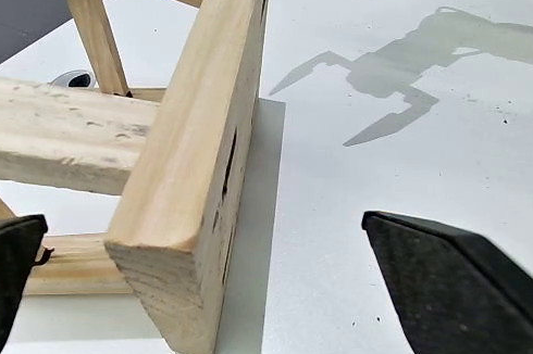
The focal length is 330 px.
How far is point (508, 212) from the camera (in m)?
0.21
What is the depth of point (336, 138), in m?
0.27
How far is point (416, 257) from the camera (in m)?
0.07
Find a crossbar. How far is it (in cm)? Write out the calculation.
Position in the image: (96, 30)
Endpoints: (78, 32), (109, 21)
Apparent size = sqrt((109 - 78)**2 + (32 - 21)**2) = 33 px
True size ~ 2.3 cm
Distance = focal length * true size / apparent size = 330 * 2.3 / 33 = 23.0 cm
